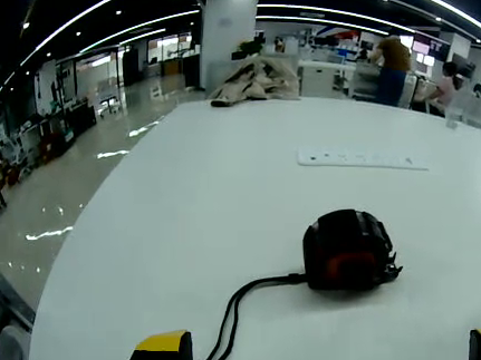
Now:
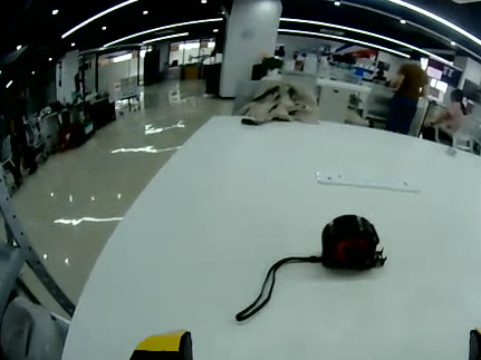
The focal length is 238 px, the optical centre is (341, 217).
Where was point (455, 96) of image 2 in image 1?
[447, 69]
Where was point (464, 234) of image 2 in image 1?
out of view
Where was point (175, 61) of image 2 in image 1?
[154, 59]
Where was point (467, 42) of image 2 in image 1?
[452, 18]
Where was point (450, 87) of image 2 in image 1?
[438, 61]
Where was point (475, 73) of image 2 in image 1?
[462, 48]
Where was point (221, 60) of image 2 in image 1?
[199, 51]
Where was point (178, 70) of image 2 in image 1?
[157, 67]
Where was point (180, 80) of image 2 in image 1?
[160, 77]
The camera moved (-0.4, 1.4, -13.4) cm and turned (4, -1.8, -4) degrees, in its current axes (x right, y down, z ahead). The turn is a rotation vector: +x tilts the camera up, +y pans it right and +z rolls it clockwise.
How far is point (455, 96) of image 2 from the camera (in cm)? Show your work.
In image 1: (447, 69)
Lens distortion: too large to triangulate
Depth by eye: about 264.6 cm
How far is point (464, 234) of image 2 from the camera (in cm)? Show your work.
In image 1: out of view, so can't triangulate
Depth by eye: about 53.9 cm
